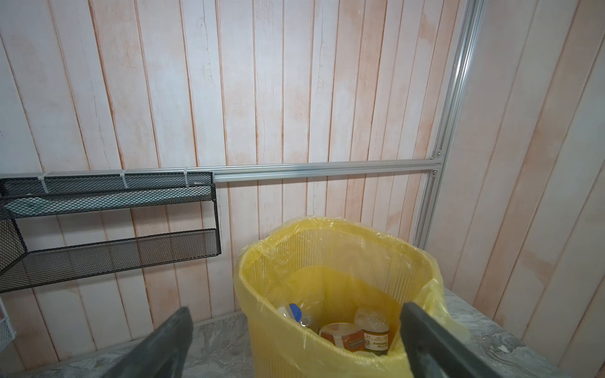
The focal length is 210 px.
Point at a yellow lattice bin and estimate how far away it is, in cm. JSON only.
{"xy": [328, 265], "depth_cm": 44.3}
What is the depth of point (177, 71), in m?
0.42
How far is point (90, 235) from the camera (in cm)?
43.6
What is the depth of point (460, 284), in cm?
71.2
